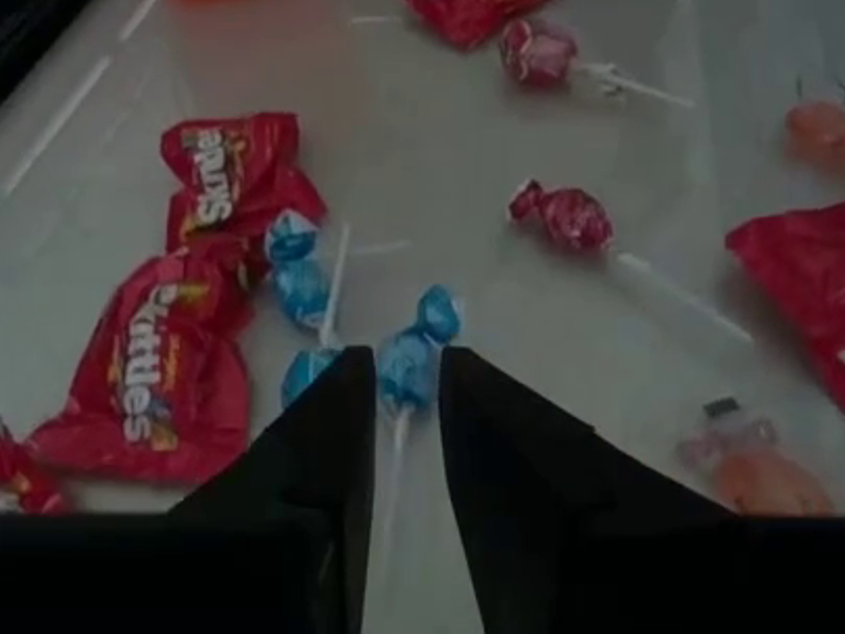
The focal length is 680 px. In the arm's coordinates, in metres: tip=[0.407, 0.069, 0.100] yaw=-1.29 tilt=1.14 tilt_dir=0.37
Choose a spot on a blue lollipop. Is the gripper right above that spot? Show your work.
Blue lollipop: pixel (409, 368)
Spot straight below the gripper: (465, 589)
Error right in the image ≈ -0.008 m
Error up in the image ≈ 0.056 m
Image right, in the arm's axes = (cos(yaw), sin(yaw)) = (cos(-1.29), sin(-1.29)) = (0.277, -0.961)
Image up, in the arm's axes = (-sin(yaw), cos(yaw)) = (0.961, 0.277)
Move = error right × image right + error up × image up = -0.008 × (0.277, -0.961) + 0.056 × (0.961, 0.277) = (0.052, 0.023) m
New position = tip + move = (0.407, 0.069) + (0.052, 0.023) = (0.459, 0.092) m
Distance to move = √(0.052² + 0.023²) = 0.057 m
Lined up (within 0.02 m)? 0.057 ≥ 0.02, so no
